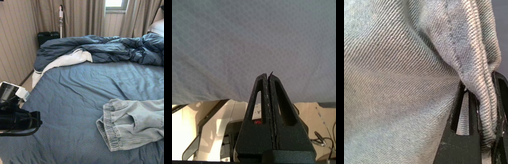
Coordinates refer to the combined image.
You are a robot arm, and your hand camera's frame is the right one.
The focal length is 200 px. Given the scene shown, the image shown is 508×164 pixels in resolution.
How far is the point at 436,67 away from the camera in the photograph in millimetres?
135

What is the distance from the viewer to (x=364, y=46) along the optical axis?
137 mm

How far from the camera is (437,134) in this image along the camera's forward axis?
0.142 m

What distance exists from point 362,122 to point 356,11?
86 millimetres

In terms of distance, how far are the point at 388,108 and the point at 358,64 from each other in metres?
0.040

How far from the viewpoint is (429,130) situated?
14.4 centimetres

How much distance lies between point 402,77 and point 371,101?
0.036m

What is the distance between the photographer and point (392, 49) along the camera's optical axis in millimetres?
134

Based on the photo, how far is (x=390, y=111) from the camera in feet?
0.526

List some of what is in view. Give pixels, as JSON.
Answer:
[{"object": "shorts", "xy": [465, 43]}]

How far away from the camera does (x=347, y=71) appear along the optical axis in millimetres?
153

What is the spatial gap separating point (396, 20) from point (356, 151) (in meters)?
0.112

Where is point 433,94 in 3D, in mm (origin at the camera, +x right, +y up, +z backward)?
(6, -9, -144)

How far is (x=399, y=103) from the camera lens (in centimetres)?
15.5

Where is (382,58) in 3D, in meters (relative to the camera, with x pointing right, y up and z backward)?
(-0.028, 0.016, -0.140)
